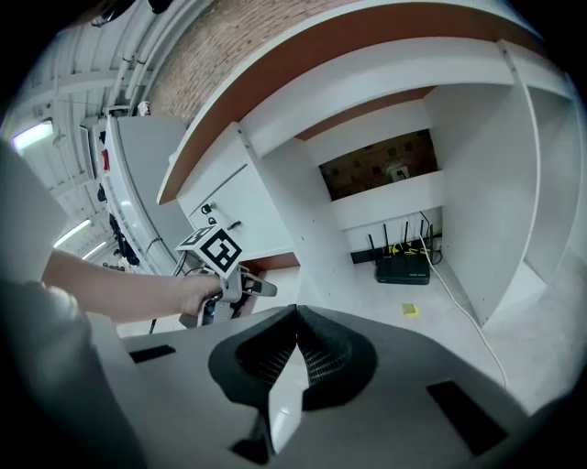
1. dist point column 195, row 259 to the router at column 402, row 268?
81.7 centimetres
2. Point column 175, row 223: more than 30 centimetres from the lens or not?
Yes
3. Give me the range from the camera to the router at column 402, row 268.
58.5 centimetres
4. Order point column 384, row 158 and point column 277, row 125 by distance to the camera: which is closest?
Point column 277, row 125
